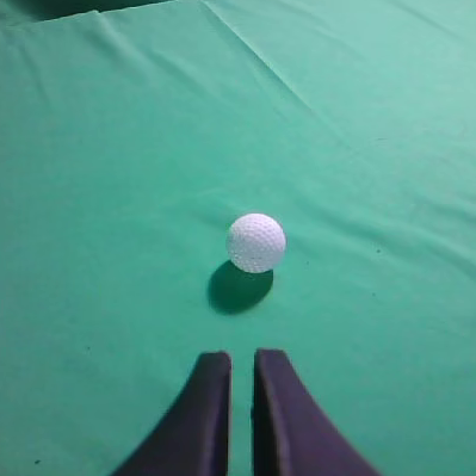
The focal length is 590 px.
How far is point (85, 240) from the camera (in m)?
0.42
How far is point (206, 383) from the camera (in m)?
0.10
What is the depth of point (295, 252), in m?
0.41
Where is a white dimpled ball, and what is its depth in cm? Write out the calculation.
Location: (254, 238)
Edge pixels: (227, 243), (285, 243)
Size in pixels = 285 - 227 = 58 px
Physical size ~ 3.8 cm
Depth = focal length * physical size / size in pixels = 590 * 3.8 / 58 = 38.7 cm
